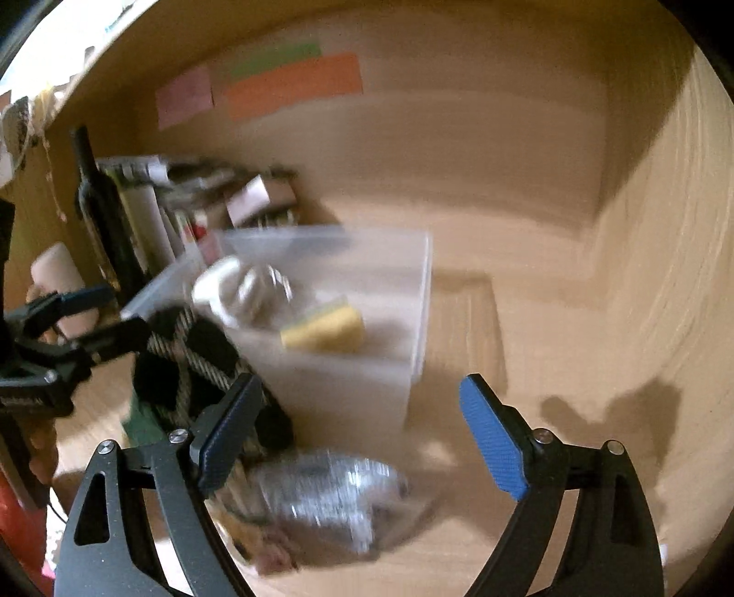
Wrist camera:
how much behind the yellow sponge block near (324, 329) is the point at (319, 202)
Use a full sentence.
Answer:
The point at (319, 202) sits deeper in the scene than the yellow sponge block near (324, 329), by 169 millimetres.
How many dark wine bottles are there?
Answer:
There is one dark wine bottle.
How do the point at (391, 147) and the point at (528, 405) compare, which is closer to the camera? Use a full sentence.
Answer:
Of the point at (391, 147) and the point at (528, 405), the lower depth value goes to the point at (528, 405).
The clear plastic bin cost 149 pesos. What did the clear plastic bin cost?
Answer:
149 pesos
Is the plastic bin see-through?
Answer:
Yes, the plastic bin is see-through.
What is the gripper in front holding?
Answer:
Nothing, its jaws are open.
